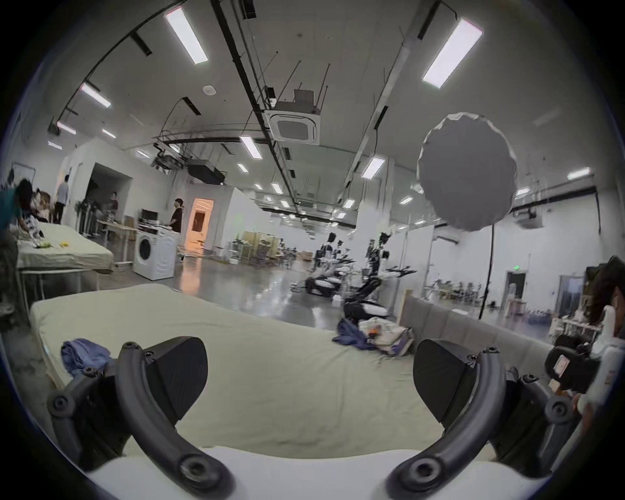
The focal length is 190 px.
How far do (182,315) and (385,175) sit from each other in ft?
24.078

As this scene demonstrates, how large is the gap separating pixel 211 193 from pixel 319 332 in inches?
296.83

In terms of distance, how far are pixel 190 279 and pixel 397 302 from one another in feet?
13.609

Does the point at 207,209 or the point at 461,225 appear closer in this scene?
the point at 461,225

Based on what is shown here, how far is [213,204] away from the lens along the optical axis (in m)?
6.655

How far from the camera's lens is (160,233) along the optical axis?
2299 millimetres

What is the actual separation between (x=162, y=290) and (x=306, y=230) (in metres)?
7.131

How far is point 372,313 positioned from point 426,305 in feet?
5.917

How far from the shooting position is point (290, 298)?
3.722 m

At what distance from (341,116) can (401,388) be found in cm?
629.8

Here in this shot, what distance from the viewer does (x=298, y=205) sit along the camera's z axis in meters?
8.209

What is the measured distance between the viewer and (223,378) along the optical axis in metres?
0.503

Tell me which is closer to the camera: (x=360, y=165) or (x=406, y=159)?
(x=406, y=159)

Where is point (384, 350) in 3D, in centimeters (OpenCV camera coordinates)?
(42.7, 59.0, 94.8)

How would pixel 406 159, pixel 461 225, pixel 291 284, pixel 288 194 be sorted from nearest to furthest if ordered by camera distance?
pixel 461 225
pixel 291 284
pixel 406 159
pixel 288 194

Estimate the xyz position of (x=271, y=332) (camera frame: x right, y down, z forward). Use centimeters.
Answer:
(-23.9, 47.6, 99.8)

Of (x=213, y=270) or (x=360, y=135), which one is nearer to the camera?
(x=213, y=270)

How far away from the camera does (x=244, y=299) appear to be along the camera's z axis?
9.523 feet

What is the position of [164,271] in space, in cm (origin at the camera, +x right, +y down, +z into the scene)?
(-255.5, 36.0, 250.3)

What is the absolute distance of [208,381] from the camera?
0.457 m

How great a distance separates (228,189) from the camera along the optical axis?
22.227ft

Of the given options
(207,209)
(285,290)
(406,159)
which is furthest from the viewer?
(207,209)

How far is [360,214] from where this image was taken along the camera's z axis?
657.1cm
